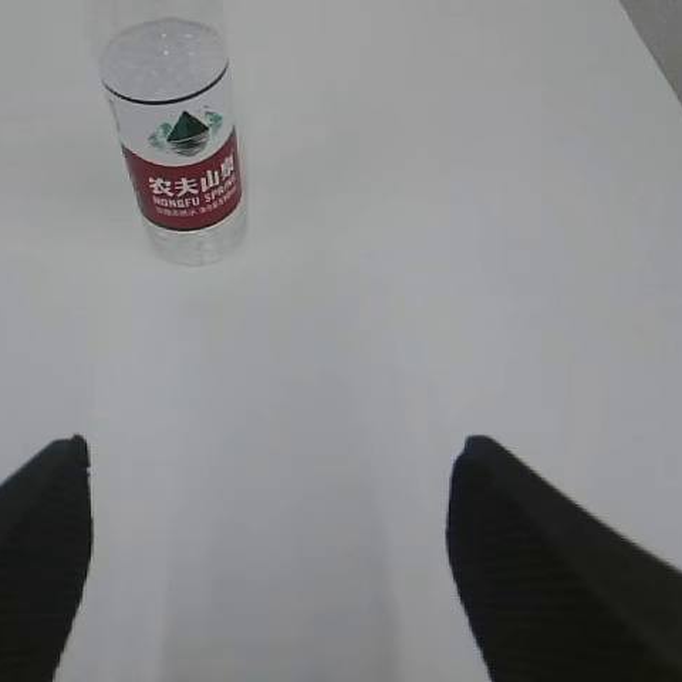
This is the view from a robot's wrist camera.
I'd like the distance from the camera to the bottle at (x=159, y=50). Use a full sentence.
The camera sees the bottle at (x=159, y=50) at a depth of 12.2 inches.
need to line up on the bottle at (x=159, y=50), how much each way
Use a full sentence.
The end effector points straight at the bottle at (x=159, y=50) after shifting 1.7 inches to the left and 2.0 inches up.
